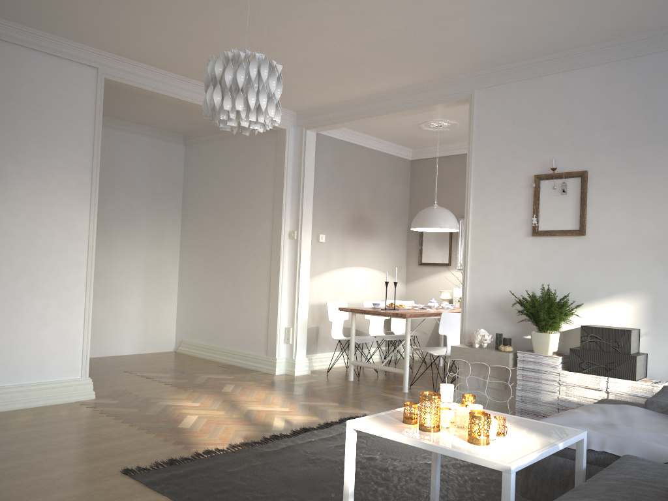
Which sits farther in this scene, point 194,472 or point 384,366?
point 384,366

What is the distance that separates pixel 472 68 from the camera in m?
4.64

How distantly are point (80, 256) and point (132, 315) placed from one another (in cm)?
258

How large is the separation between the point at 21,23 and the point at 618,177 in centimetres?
435

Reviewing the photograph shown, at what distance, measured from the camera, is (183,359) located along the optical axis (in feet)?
22.4

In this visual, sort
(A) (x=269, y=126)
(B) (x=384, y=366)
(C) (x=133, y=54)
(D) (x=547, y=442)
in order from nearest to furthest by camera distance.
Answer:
(D) (x=547, y=442) < (A) (x=269, y=126) < (C) (x=133, y=54) < (B) (x=384, y=366)

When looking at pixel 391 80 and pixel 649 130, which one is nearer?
pixel 649 130

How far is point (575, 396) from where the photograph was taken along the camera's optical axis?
390cm

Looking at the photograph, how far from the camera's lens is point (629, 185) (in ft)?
13.0

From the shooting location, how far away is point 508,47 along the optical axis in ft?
13.8

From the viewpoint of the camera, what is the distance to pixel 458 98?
492cm

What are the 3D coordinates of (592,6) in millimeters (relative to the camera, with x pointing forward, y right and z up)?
(3517, 1573, 1537)

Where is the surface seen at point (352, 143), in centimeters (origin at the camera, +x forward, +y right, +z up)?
(696, 22, 139)

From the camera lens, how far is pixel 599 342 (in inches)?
152

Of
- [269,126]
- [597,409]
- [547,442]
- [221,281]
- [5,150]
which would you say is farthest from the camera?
[221,281]

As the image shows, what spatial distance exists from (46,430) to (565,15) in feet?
14.0

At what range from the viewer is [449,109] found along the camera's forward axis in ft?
19.0

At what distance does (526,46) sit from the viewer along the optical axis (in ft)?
13.6

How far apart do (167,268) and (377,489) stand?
513 centimetres

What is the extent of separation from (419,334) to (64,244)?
4166 mm

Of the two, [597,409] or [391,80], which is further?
[391,80]

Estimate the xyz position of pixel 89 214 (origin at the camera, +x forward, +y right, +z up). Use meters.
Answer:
(4.65, -1.97, 0.36)

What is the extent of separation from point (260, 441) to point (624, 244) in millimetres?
2782
